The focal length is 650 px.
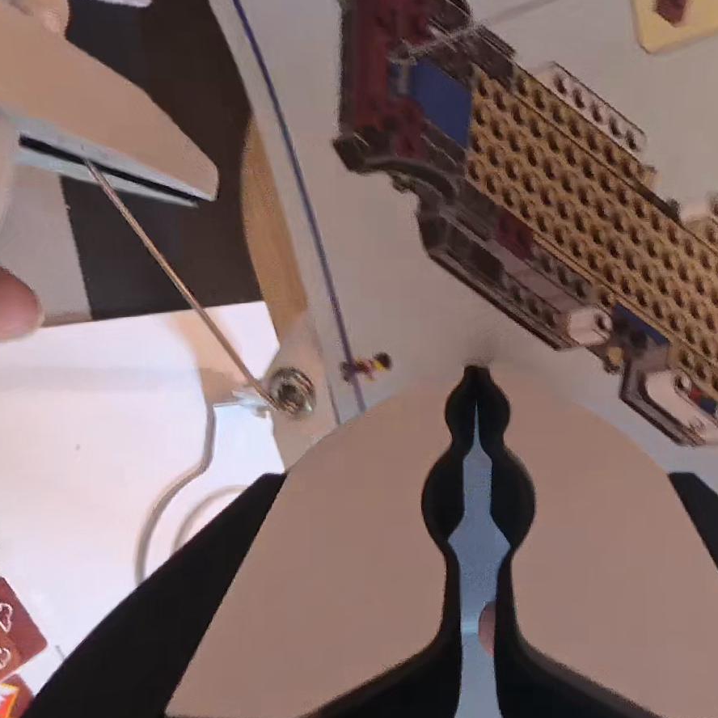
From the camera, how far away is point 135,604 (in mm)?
80

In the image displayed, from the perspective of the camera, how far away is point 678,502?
8.2 cm

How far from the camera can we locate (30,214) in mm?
278

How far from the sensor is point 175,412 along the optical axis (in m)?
0.303

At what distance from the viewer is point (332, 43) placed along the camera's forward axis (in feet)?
0.428

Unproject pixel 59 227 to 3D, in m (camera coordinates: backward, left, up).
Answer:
(-0.284, 0.110, 0.048)

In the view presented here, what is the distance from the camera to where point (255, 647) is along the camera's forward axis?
71mm

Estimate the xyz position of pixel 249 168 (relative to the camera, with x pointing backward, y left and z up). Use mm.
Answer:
(-154, 21, 40)

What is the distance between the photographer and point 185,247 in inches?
12.69

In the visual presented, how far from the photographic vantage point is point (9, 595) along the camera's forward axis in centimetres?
25.2

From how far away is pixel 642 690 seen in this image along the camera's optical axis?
0.194ft
